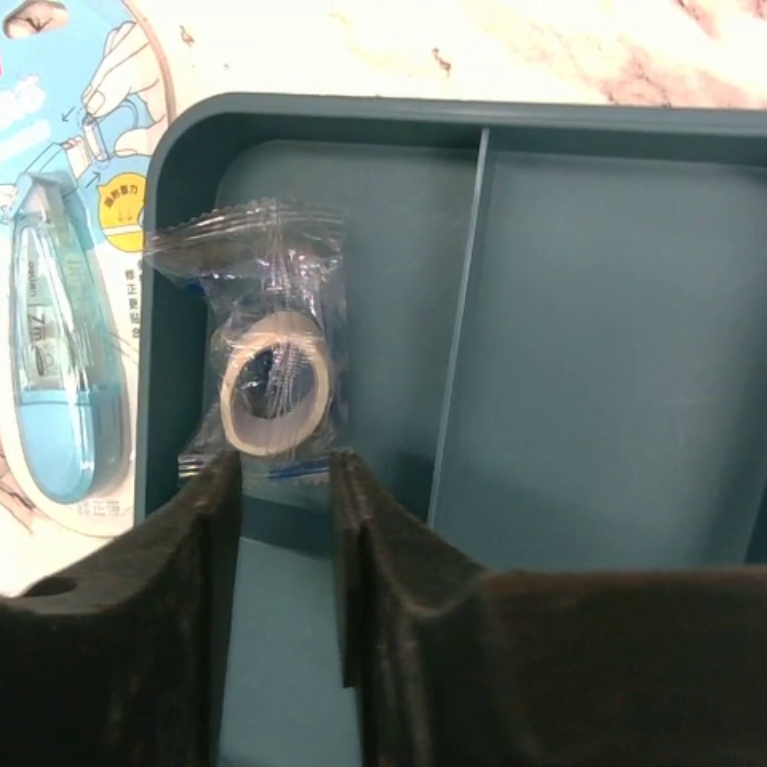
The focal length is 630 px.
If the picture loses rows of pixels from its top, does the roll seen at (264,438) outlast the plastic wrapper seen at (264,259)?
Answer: yes
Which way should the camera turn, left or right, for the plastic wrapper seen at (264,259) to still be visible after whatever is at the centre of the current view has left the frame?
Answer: left
